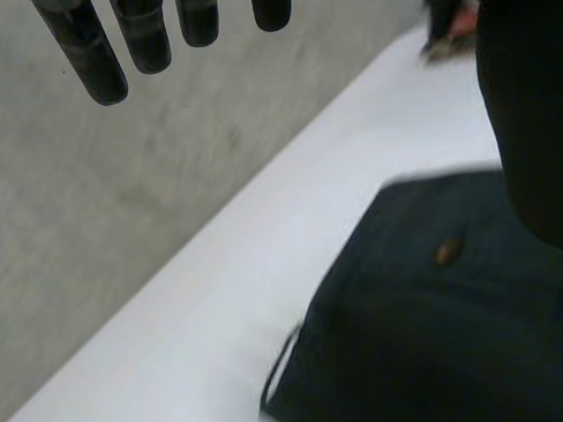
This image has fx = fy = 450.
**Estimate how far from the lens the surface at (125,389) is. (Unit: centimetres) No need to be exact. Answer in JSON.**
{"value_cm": 47}

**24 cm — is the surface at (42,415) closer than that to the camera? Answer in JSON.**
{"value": false}

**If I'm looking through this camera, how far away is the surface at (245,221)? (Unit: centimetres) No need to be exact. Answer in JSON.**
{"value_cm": 63}

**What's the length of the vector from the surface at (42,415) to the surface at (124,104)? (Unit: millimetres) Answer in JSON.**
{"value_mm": 409}

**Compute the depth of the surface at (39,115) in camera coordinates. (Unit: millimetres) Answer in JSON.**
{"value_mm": 582}

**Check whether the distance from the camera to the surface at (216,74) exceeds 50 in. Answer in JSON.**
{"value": false}

